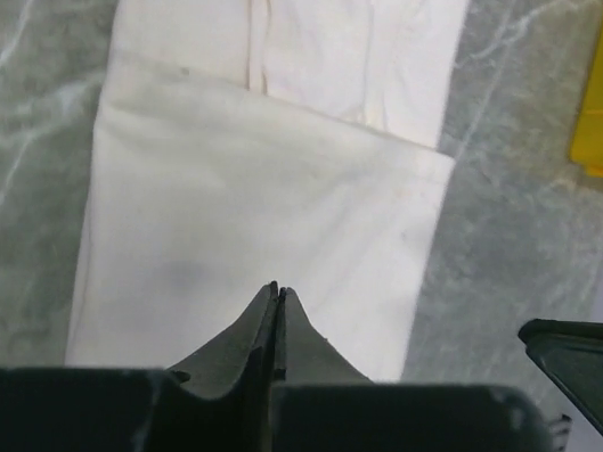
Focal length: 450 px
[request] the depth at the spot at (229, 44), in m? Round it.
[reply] 0.24 meters
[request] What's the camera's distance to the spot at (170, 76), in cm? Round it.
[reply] 22 centimeters
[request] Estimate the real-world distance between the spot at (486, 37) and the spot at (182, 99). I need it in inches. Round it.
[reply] 11 inches
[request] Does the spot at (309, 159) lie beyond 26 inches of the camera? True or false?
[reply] false
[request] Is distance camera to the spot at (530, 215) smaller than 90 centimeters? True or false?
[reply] true
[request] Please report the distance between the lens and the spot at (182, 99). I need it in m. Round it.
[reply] 0.23 meters
